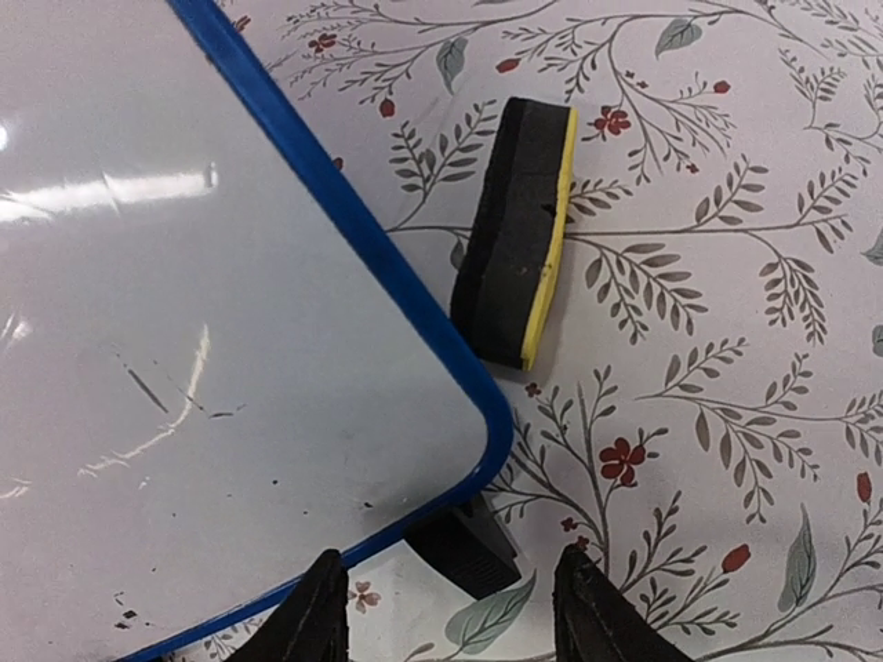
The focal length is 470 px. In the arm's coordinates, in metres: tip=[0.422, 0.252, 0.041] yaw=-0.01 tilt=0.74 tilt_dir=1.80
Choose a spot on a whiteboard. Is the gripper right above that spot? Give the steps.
Whiteboard: pixel (225, 410)
Where the gripper would land: (451, 568)
Offset right in the image ≈ -0.042 m
Offset up in the image ≈ 0.035 m
Image right, in the arm's axes = (cos(yaw), sin(yaw)) = (cos(-0.01), sin(-0.01)) = (1.000, -0.010)
Image up, in the arm's axes = (-sin(yaw), cos(yaw)) = (0.010, 1.000)
Move = offset right · image right + offset up · image up = -0.042 · (1.000, -0.010) + 0.035 · (0.010, 1.000) = (-0.042, 0.035) m
New position = tip + move = (0.422, 0.252) + (-0.042, 0.035) = (0.380, 0.287) m
Distance to move = √((-0.042)² + 0.035²) = 0.055 m
Lined up (within 0.02 m)? 0.055 ≥ 0.02, so no
